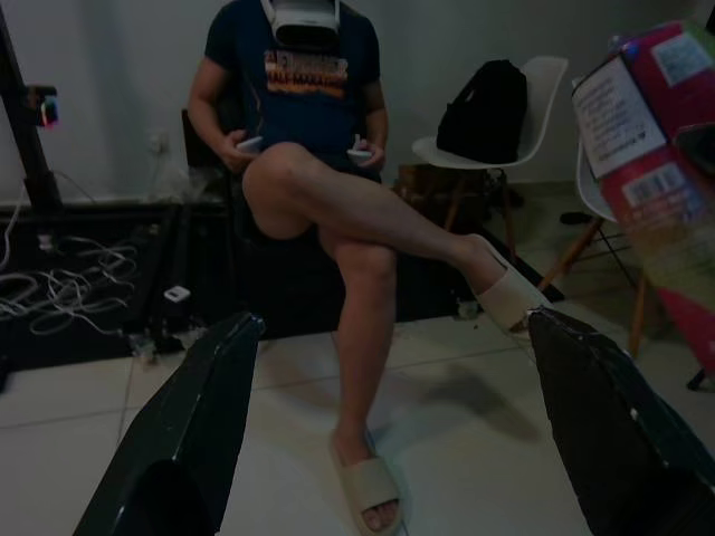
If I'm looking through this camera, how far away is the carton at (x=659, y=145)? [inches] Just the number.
7.1
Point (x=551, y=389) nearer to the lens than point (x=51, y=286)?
Yes.
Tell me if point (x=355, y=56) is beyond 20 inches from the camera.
Yes.
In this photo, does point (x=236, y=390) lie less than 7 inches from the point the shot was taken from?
Yes.
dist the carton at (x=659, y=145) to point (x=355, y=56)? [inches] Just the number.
41.3
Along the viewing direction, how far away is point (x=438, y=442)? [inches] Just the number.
41.0
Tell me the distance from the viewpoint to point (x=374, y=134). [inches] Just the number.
49.2
